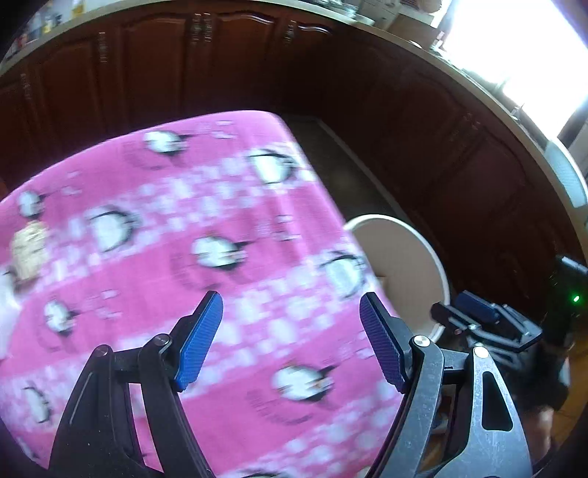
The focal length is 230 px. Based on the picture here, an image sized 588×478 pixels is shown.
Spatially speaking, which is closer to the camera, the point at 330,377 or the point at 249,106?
the point at 330,377

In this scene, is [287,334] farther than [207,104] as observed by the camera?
No

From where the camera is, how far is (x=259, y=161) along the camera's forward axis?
0.820ft

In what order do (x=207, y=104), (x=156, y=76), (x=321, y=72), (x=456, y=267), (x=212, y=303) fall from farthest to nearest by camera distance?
(x=321, y=72)
(x=207, y=104)
(x=456, y=267)
(x=156, y=76)
(x=212, y=303)

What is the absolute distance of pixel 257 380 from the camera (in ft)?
0.517

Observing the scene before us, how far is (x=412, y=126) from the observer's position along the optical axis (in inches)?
33.32

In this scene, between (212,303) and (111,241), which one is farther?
(111,241)

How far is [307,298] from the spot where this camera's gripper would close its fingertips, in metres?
0.078

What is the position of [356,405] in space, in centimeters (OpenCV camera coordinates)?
(6.0, 15.0, 16.0)

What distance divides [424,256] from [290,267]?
1.153ft

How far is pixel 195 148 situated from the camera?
0.223 metres

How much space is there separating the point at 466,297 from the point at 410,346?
218 millimetres

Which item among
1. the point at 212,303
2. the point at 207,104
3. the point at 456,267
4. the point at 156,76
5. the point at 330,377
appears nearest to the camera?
the point at 212,303

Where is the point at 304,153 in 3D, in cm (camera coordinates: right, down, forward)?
(7.5, -47.9, 118.8)

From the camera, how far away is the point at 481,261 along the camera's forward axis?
73.7 cm

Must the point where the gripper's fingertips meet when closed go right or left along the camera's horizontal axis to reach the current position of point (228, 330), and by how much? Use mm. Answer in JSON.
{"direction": "left", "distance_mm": 51}

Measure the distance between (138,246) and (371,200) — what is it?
1.123m

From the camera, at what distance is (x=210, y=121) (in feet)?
0.770

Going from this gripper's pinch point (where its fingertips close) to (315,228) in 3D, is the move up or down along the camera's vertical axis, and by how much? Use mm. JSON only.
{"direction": "up", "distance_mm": 47}

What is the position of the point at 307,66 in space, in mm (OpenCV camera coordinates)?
(94, -967, 992)

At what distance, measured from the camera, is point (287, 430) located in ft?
0.455

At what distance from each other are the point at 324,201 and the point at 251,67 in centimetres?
102.7

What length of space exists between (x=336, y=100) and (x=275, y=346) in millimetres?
1387

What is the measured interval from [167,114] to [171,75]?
21.0 cm

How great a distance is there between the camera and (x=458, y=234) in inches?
32.22

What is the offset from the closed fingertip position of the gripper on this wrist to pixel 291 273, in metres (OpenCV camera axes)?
(0.001, -0.003, 0.083)

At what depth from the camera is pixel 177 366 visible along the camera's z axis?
0.062 metres
